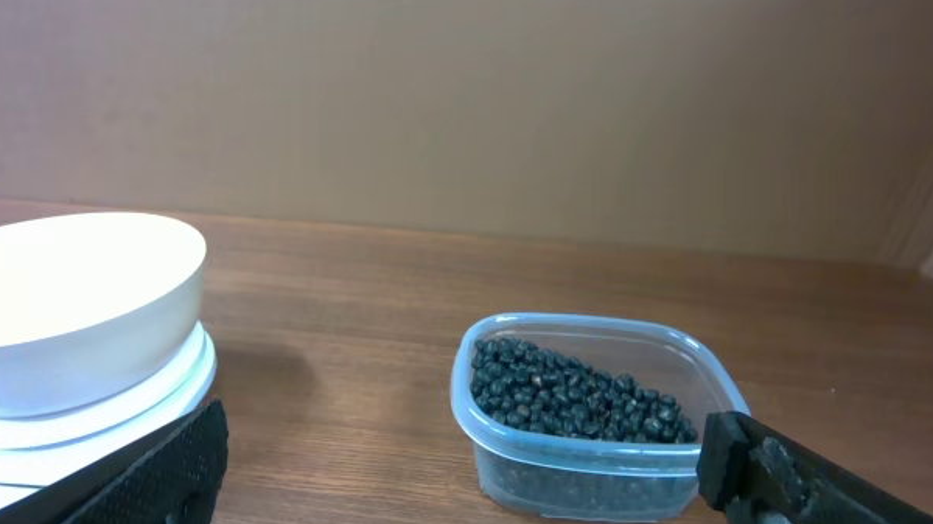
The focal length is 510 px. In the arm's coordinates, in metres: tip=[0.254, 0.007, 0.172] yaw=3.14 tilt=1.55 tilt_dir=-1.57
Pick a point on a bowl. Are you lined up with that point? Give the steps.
Bowl: at (89, 274)
Going straight down, the gripper lands: below the picture
Gap right in the picture ≈ -0.277 m
Gap up in the picture ≈ 0.253 m
Picture right, in the arm's axes = (cos(yaw), sin(yaw)) = (cos(3.14), sin(3.14)) = (-1.000, 0.002)
Picture up, in the arm's axes = (-sin(yaw), cos(yaw)) = (-0.002, -1.000)
Move = gap right · picture right + gap up · picture up = -0.277 · (-1.000, 0.002) + 0.253 · (-0.002, -1.000) = (0.276, -0.254) m
Goal = tip + move = (0.254, 0.007) + (0.276, -0.254) = (0.530, -0.247) m
Distance to move = √(0.276² + (-0.254)²) = 0.375 m
Lined up (within 0.02 m)? 0.375 ≥ 0.02, so no
